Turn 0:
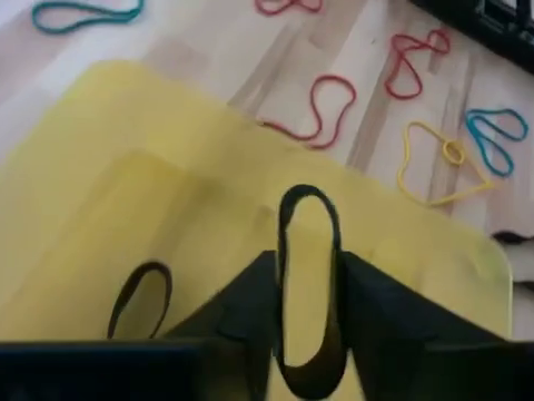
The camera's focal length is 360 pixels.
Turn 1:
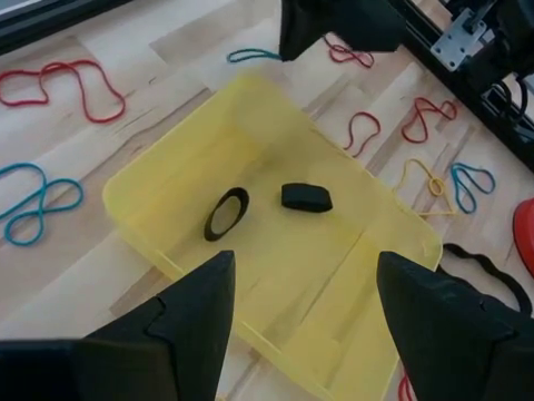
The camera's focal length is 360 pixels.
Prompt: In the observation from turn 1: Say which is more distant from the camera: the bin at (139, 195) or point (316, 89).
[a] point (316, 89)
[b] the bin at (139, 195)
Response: [a] point (316, 89)

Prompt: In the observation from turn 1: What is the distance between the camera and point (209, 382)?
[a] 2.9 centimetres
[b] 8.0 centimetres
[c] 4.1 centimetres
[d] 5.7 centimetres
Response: [b] 8.0 centimetres

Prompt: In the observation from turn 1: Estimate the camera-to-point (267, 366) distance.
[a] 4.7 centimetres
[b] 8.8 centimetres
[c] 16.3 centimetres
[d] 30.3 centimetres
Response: [d] 30.3 centimetres

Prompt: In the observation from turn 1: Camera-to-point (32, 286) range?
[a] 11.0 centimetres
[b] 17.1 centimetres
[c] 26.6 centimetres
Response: [c] 26.6 centimetres

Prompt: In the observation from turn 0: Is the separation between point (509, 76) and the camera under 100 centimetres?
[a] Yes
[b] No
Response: [a] Yes

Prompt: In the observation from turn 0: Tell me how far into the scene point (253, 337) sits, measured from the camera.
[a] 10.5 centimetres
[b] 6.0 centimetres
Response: [b] 6.0 centimetres

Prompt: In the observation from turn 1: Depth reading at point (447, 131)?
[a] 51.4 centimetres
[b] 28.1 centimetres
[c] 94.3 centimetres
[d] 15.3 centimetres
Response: [a] 51.4 centimetres

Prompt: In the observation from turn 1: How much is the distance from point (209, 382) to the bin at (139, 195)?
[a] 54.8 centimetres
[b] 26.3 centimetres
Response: [b] 26.3 centimetres

